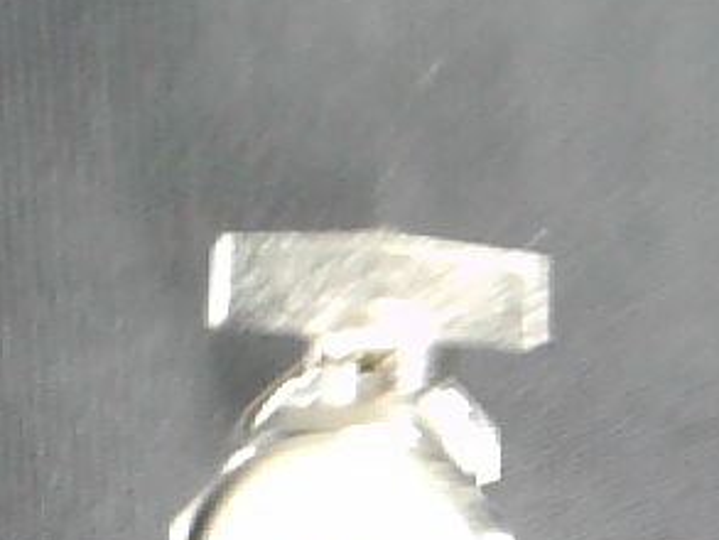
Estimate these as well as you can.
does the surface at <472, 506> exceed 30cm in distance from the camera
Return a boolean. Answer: False
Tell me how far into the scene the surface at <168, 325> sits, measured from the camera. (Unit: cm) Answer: 22.5cm.
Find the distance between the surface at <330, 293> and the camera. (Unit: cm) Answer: 17.5cm.
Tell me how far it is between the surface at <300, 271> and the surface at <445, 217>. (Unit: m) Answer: 0.052m.
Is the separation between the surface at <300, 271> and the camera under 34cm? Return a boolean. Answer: True
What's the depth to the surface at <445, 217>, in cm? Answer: 22.0cm.
